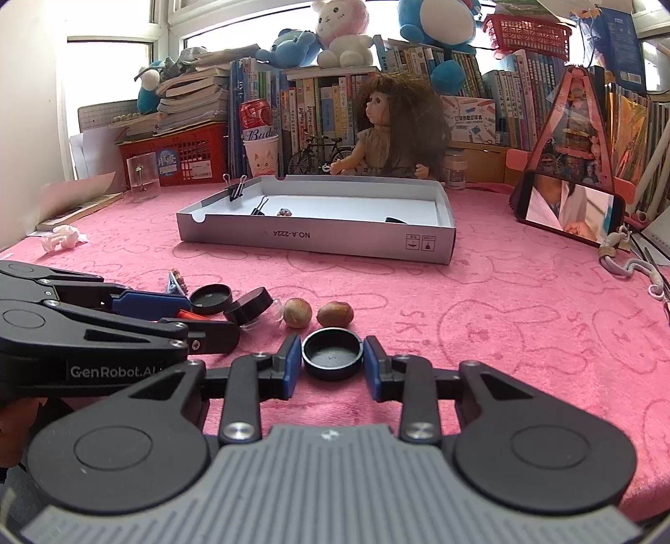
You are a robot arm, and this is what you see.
Are the camera and the surface at column 300, row 37 separated by more than 0.3 m? Return a boolean. Answer: true
Find the distance between the surface at column 469, row 87 and the camera. Answer: 0.544 m
What distance is the surface at column 167, row 388 from the camera at? Answer: 0.074 m
Need to know the nearer one: the surface at column 420, row 68 or the surface at column 256, row 16. Answer: the surface at column 420, row 68
What is the depth value of the surface at column 95, row 220? Answer: 0.484 m
Distance from the surface at column 256, row 16 to the surface at column 300, row 37? Answer: 0.311 m
